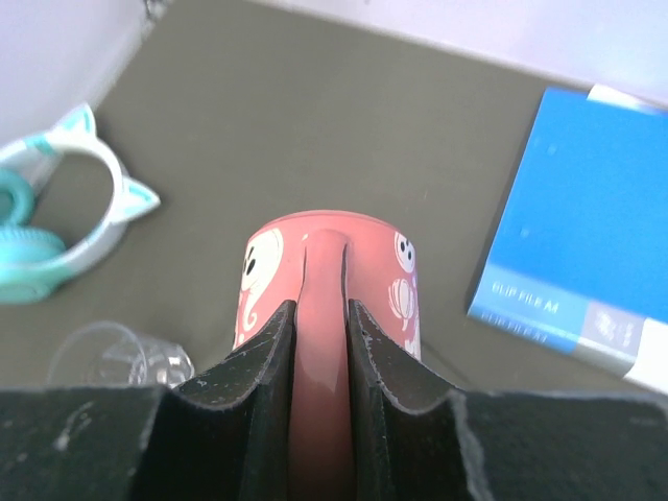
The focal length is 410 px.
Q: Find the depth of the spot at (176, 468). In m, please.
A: 0.042 m
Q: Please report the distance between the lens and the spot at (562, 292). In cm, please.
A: 33.3 cm
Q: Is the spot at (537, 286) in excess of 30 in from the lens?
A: No
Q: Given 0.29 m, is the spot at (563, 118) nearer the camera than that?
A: No
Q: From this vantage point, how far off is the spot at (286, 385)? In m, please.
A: 0.103 m
